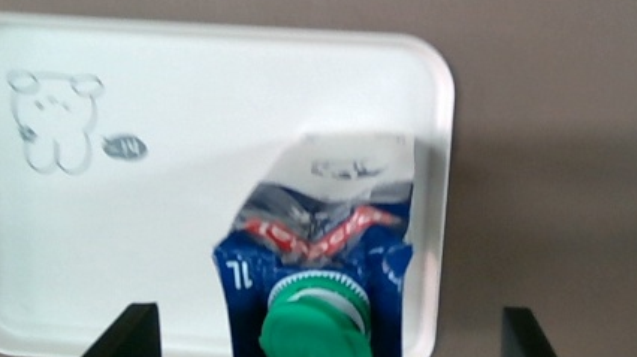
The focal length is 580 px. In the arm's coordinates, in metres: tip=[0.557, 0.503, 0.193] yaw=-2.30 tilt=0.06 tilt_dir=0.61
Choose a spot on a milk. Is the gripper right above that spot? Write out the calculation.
Milk: pixel (319, 311)
Where the gripper would land: (337, 319)
Gap right in the picture ≈ -0.005 m
Gap up in the picture ≈ 0.002 m
Picture right, in the arm's axes = (cos(yaw), sin(yaw)) = (cos(-2.30), sin(-2.30)) = (-0.666, -0.746)
Picture up, in the arm's axes = (-sin(yaw), cos(yaw)) = (0.746, -0.666)
Move = gap right × picture right + gap up × picture up = -0.005 × (-0.666, -0.746) + 0.002 × (0.746, -0.666) = (0.005, 0.002) m
Target = tip + move = (0.557, 0.503) + (0.005, 0.002) = (0.562, 0.505) m
Length of the move = √(0.005² + 0.002²) = 0.005 m
Lined up (within 0.02 m)? 0.005 < 0.02, so yes
